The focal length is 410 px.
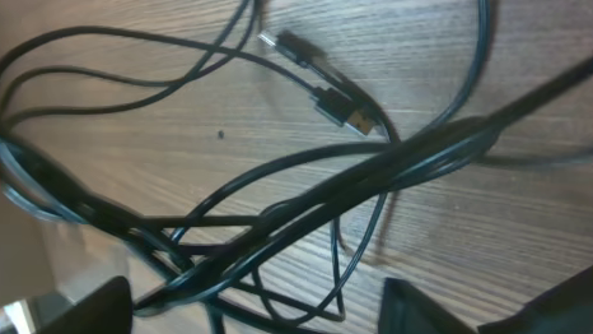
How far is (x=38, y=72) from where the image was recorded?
1.543 ft

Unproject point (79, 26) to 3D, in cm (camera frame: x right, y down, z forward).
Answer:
(-20.8, -13.5, 37.1)

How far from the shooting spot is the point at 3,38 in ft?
1.712

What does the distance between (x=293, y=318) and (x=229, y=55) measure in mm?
186

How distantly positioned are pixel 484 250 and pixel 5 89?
2.187 feet

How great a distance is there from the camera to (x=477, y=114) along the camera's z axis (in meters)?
0.176

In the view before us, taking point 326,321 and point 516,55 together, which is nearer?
point 516,55

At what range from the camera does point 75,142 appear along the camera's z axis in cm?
46.1

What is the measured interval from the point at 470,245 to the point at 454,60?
0.275 ft

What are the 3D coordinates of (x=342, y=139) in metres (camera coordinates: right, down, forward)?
(0.024, -0.015, 0.223)

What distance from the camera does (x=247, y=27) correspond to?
0.239 meters

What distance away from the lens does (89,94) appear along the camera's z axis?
1.310 ft

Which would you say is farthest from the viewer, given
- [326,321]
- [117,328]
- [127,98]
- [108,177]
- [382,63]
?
[108,177]

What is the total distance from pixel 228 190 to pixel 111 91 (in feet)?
0.548

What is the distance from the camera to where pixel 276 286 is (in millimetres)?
299

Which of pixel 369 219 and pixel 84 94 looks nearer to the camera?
pixel 369 219

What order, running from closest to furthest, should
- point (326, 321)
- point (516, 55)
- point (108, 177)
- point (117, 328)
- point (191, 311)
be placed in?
point (117, 328), point (516, 55), point (326, 321), point (191, 311), point (108, 177)

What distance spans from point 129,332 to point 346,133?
0.154m

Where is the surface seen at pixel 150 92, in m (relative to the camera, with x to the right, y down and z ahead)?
(-0.120, -0.061, 0.327)

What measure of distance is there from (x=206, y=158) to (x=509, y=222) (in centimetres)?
20.2

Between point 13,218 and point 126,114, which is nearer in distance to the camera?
point 126,114

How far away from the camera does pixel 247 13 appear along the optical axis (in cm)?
23.5

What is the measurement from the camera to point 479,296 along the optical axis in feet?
0.665
